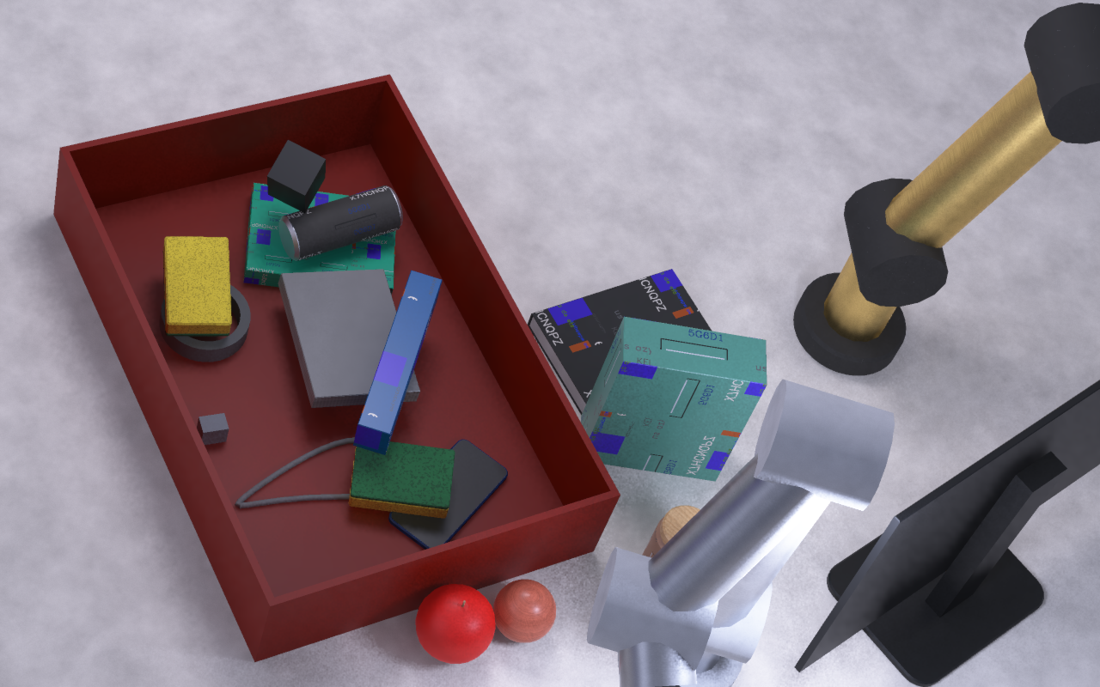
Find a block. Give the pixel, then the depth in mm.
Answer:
(296, 176), 2641 mm

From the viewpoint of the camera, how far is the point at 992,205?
305.4 centimetres

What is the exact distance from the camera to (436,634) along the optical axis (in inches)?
96.64

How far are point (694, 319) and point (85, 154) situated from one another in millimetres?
723

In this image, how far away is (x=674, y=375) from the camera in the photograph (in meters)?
2.548

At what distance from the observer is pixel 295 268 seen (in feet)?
8.911

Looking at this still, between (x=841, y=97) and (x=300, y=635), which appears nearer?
(x=300, y=635)

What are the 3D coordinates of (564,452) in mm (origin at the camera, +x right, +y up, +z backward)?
(15, -119, -2609)

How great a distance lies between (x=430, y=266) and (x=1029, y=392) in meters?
0.737

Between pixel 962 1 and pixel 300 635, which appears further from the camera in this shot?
pixel 962 1

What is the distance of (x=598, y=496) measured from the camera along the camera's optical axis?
2522 millimetres

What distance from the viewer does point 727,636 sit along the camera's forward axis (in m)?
2.438

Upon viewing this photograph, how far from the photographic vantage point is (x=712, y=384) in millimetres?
2558

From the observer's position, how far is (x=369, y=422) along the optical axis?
8.346ft

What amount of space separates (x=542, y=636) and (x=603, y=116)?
0.762 metres

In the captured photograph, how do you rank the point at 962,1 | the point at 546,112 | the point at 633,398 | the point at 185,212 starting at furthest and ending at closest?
1. the point at 962,1
2. the point at 546,112
3. the point at 185,212
4. the point at 633,398

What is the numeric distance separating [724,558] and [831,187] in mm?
954

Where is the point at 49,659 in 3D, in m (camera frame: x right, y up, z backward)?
(-0.501, -0.317, -2.408)

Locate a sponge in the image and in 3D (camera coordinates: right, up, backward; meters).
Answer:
[403,479], at (-0.157, -0.146, -2.571)
